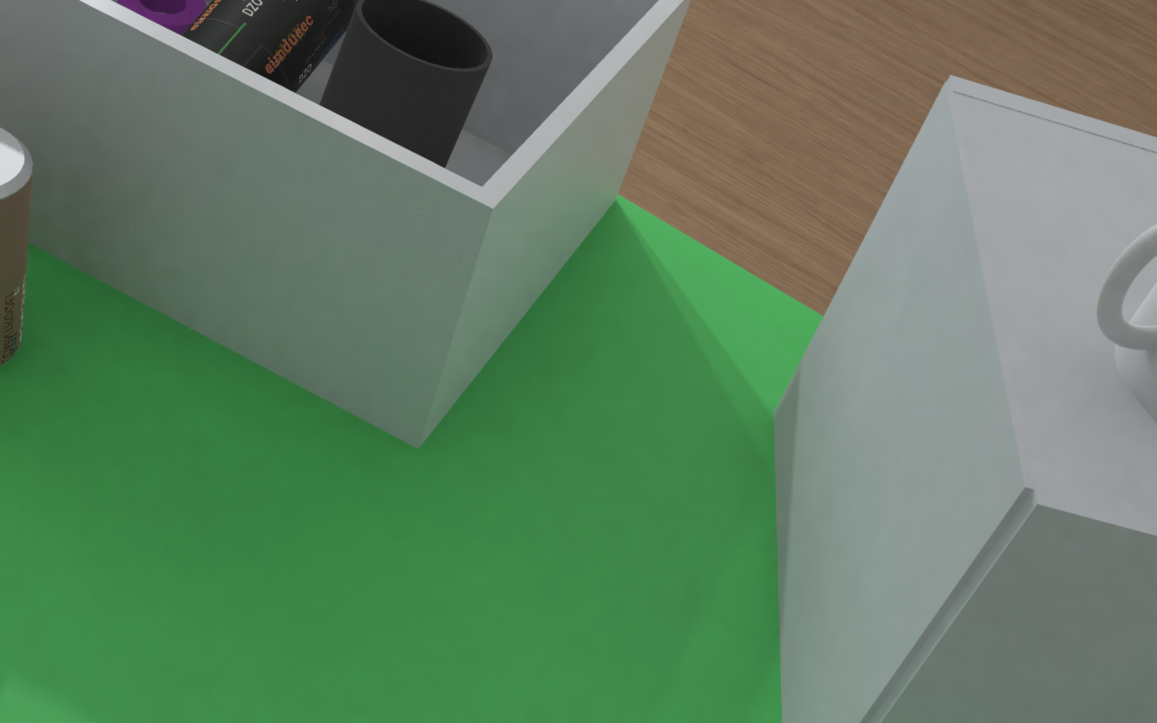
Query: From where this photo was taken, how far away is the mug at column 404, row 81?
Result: It's about 0.851 m away.
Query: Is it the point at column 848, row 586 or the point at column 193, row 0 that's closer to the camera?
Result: Pretty sure it's the point at column 848, row 586.
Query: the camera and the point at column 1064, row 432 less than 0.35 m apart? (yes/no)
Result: no
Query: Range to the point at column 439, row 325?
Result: I'd say 0.797 m.
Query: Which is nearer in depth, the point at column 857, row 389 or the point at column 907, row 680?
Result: The point at column 907, row 680, I think.
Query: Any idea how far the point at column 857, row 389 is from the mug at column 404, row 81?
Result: Somewhere around 0.296 m.
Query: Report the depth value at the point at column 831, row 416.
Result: Estimated at 0.841 m.
